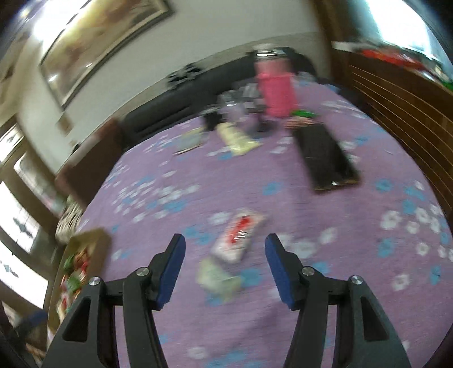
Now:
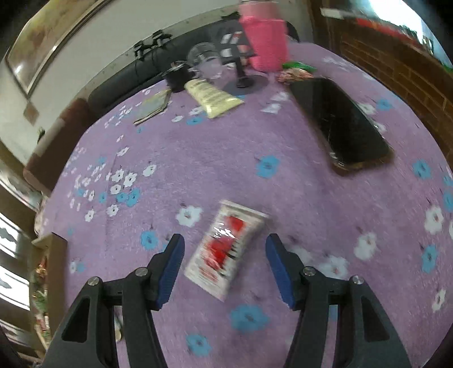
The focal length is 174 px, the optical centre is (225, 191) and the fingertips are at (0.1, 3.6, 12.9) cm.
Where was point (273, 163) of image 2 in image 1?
[274, 186]
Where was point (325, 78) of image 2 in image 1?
[320, 123]
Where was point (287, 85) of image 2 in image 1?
[291, 130]
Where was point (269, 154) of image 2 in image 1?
[273, 180]
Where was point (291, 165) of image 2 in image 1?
[286, 188]
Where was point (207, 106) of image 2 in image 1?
[233, 146]
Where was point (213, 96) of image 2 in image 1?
[237, 139]
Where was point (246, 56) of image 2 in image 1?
[262, 107]
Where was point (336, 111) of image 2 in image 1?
[322, 150]
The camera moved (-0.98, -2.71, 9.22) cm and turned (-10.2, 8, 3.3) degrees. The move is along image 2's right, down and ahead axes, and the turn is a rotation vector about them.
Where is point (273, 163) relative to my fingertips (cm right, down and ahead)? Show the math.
Same point in image 1: (274, 186)
Lens distortion: small
Corrected for the turn = (274, 186) rotated by (10.2, -8, -3.3) degrees = (248, 153)
Disparity in x = 248 − 273 = -25 px
Pixels from centre = 248 − 225 = 23 px
Depth = (focal length × move right − pixels from centre × move ahead) ÷ disparity = (174 × (-0.98) − 23 × 9.22) ÷ (-25) = (-170.52 − 212.06) ÷ (-25) = -382.58 ÷ (-25) = 15.3 cm
Right of the camera ≈ 4.3 cm
Down from the camera ≈ -2.6 cm
From the fingertips = (right, down, depth) − fingertips = (4.3, -2.6, 15.3) − (0.1, 3.6, 12.9) = (4.2, -6.2, 2.4) cm
Between the fingers? no
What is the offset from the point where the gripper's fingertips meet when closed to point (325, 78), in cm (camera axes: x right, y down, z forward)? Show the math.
Same point in image 1: (320, 123)
Lens distortion: too large to triangulate
Depth ≈ 18.4 cm
Right of the camera ≈ 14.6 cm
Down from the camera ≈ -16.5 cm
From the fingertips = (right, down, depth) − fingertips = (14.6, -16.5, 18.4) − (0.1, 3.6, 12.9) = (14.5, -20.1, 5.5) cm
Between the fingers? no
